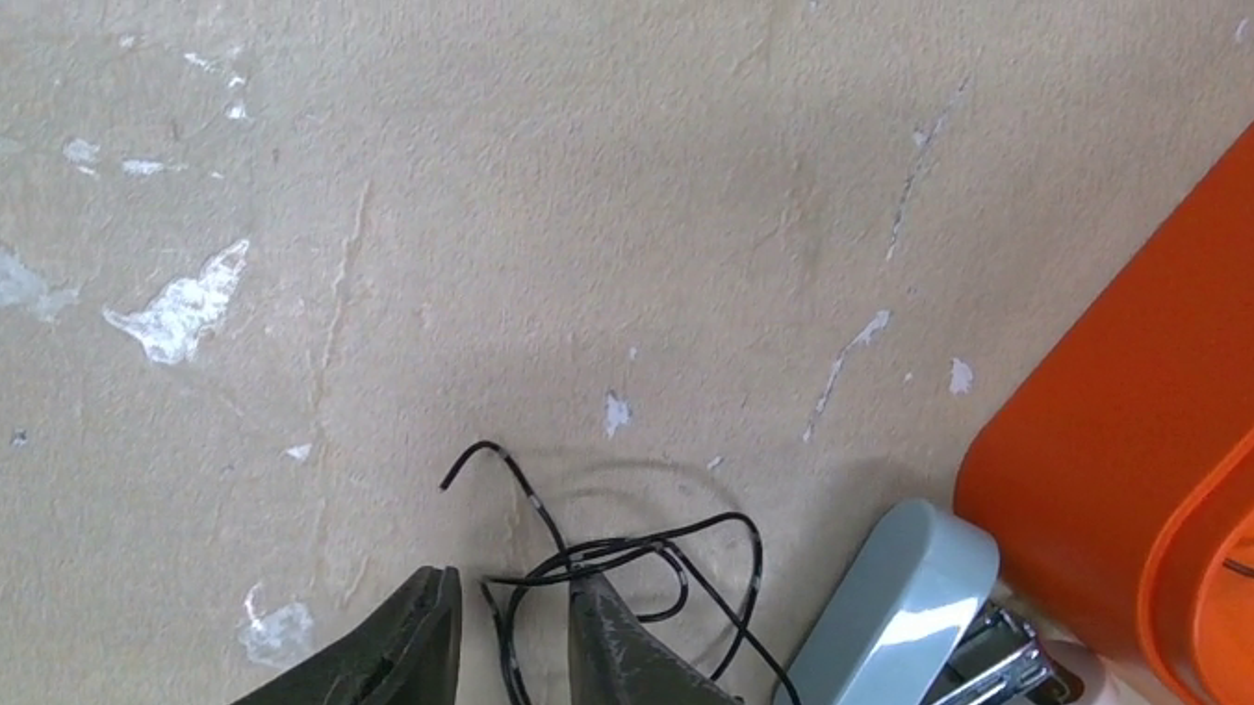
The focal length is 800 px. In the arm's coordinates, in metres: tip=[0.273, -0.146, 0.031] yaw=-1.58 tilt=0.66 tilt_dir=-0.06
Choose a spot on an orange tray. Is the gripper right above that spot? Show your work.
Orange tray: at (1156, 436)
Spot straight below the gripper: (512, 552)
Offset right in the picture ~ 0.104 m
Offset up in the picture ~ 0.031 m
Picture right, in the arm's axes = (cos(yaw), sin(yaw)) = (cos(-1.58), sin(-1.58)) = (-0.009, -1.000)
Picture up, in the arm's axes = (-sin(yaw), cos(yaw)) = (1.000, -0.009)
Move = offset right * picture right + offset up * picture up = 0.104 * (-0.009, -1.000) + 0.031 * (1.000, -0.009) = (0.030, -0.104) m
New position = tip + move = (0.273, -0.146) + (0.030, -0.104) = (0.303, -0.250) m
Distance to move = sqrt(0.030**2 + (-0.104)**2) = 0.108 m
Lined up (within 0.02 m)? 0.108 >= 0.02, so no
